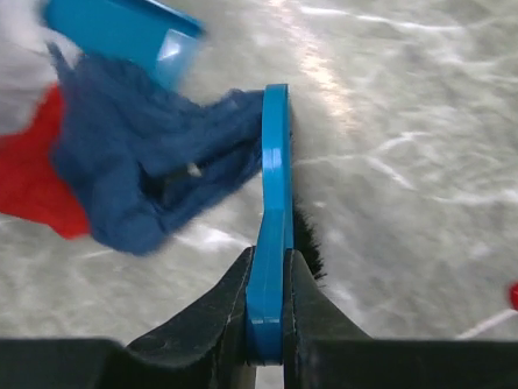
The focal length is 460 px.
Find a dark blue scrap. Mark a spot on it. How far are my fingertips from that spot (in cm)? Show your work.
Where the fingertips would meet: at (272, 259), depth ≈ 14.9 cm
Dark blue scrap: at (134, 135), depth ≈ 22.4 cm
Forward = object depth - fingertip depth = 22.4 - 14.9 = 7.5 cm
Right of the fingertips ≈ -7.1 cm
Down from the fingertips ≈ -5.1 cm
Distance = √(forward² + right² + down²) = √(7.5² + (-7.1)² + (-5.1)²) = 11.5 cm
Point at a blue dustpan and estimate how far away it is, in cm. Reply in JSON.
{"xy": [100, 13], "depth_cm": 24.5}
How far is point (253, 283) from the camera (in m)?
0.108
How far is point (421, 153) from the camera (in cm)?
23.9
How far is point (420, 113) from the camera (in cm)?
23.7
